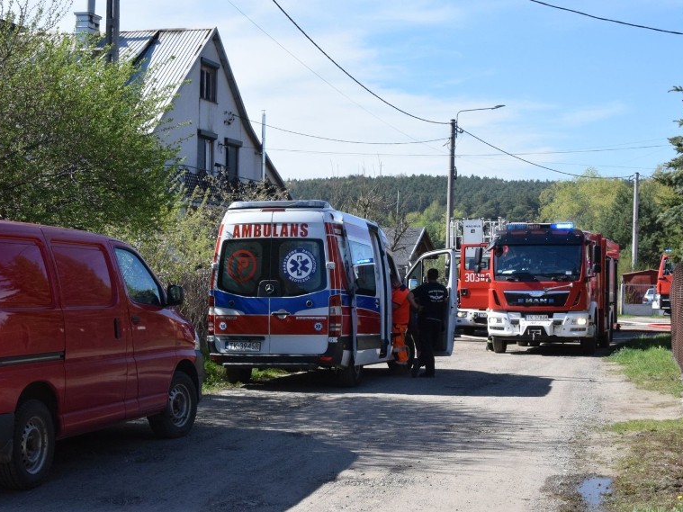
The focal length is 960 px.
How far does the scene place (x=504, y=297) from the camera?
22.7 meters

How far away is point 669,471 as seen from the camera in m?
8.46

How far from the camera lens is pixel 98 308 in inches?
331

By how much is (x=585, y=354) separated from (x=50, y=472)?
17.5 meters

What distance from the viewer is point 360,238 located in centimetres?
1541

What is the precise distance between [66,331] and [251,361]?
21.2 feet

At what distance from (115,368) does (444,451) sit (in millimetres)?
3278

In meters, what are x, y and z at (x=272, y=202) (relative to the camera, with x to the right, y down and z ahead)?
(-1.04, -0.80, 14.36)

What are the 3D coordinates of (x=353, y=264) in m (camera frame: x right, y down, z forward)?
(0.18, 0.14, 14.67)

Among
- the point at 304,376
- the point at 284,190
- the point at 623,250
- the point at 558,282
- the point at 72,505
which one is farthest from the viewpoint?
the point at 623,250

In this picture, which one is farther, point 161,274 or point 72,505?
point 161,274

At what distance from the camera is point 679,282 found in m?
18.4

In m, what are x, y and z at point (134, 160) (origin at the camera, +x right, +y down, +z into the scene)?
(-2.75, -1.27, 12.70)

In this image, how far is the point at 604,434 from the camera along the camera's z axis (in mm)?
10724

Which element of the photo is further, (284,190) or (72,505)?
(284,190)

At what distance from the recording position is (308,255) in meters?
14.0

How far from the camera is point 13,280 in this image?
722cm

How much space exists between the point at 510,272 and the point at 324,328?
9890mm

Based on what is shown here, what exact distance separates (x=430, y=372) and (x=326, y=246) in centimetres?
385

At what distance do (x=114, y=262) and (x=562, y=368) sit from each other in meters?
12.5

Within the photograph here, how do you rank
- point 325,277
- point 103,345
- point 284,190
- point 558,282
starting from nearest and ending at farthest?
point 103,345
point 325,277
point 558,282
point 284,190

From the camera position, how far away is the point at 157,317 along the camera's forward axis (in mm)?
9594
